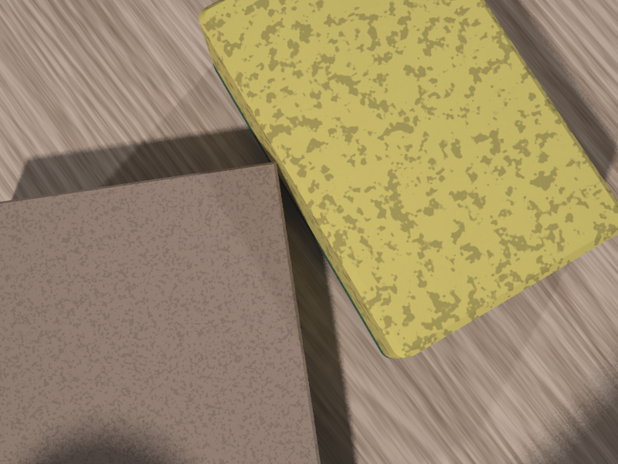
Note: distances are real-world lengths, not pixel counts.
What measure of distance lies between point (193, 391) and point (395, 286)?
6.1cm

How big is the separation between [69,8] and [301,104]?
9.7 cm

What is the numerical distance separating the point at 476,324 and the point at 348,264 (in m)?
0.056

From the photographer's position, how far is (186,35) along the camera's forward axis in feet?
0.790

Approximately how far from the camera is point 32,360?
0.651 ft

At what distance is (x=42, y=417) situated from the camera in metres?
0.196

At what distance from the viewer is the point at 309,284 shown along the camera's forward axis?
0.227m

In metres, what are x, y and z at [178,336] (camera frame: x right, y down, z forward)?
(-0.035, 0.028, 0.199)

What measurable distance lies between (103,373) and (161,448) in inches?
1.00

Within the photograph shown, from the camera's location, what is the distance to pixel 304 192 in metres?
0.195

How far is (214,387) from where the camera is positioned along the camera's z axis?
0.197 metres

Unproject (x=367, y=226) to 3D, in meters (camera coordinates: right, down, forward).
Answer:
(0.015, -0.002, 0.192)

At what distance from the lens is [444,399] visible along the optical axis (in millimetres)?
221

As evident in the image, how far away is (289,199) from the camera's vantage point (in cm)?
23.1

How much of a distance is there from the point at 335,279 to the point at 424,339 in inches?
1.83

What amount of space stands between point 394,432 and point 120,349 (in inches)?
3.30

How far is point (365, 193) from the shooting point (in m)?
0.194

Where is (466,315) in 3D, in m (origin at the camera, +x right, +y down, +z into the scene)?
(0.040, 0.021, 0.188)
